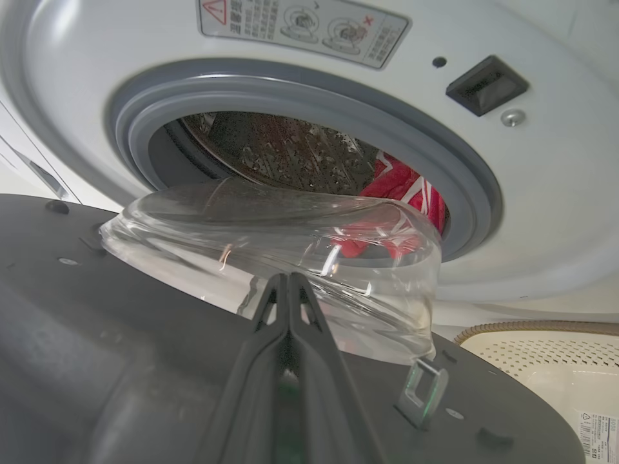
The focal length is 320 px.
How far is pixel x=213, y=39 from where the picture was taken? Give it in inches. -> approximately 6.3 inches
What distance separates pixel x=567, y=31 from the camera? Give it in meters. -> approximately 0.120 meters
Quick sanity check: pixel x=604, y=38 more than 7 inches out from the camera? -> nope
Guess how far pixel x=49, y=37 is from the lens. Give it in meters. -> approximately 0.179 meters
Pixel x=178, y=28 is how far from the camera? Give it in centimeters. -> approximately 15.8 centimeters
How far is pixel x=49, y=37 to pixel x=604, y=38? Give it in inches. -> approximately 10.7 inches
